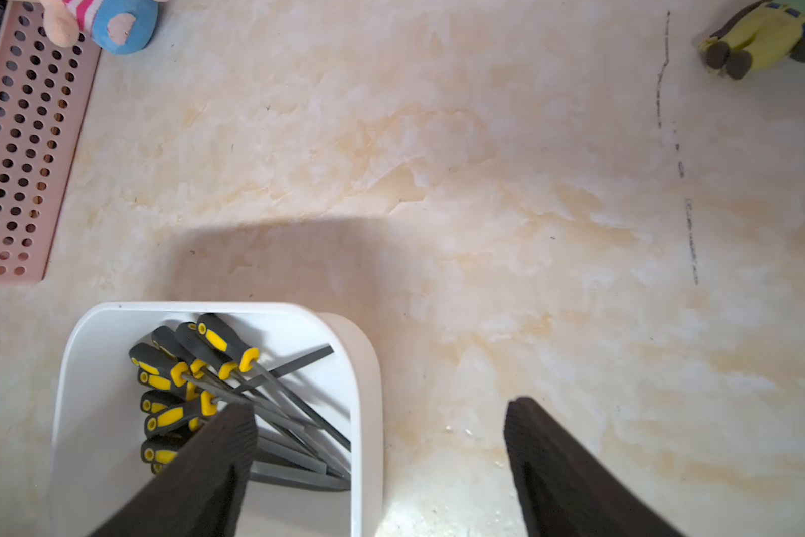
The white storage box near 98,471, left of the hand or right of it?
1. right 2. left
2.
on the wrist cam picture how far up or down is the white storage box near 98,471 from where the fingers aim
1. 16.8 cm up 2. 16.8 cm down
2.
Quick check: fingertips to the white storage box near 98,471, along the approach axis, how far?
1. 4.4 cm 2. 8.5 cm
2.
